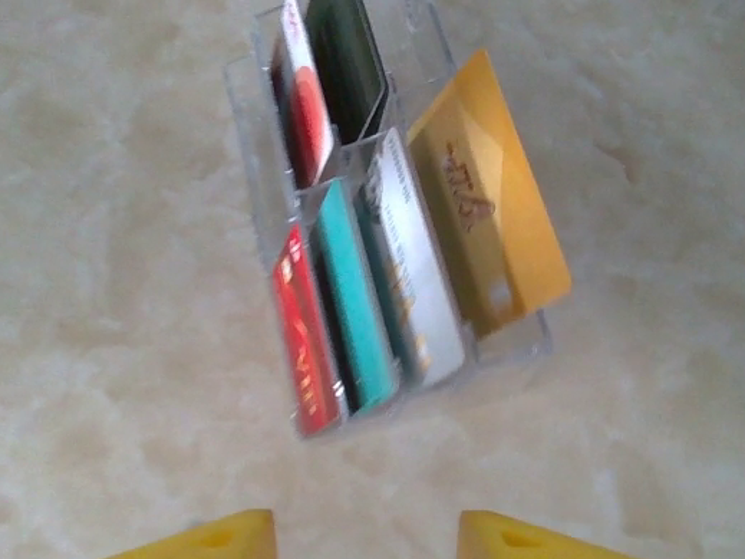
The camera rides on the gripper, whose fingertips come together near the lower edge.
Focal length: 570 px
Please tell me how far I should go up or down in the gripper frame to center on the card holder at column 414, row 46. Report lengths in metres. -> Move 0.08 m up.
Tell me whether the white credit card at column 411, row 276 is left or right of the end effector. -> Should be right.
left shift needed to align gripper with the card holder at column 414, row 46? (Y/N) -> N
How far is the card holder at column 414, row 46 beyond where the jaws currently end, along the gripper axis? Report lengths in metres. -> Roughly 0.28 m ahead of the tips.
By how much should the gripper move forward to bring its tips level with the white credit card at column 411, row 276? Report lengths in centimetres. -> Roughly 11 cm.
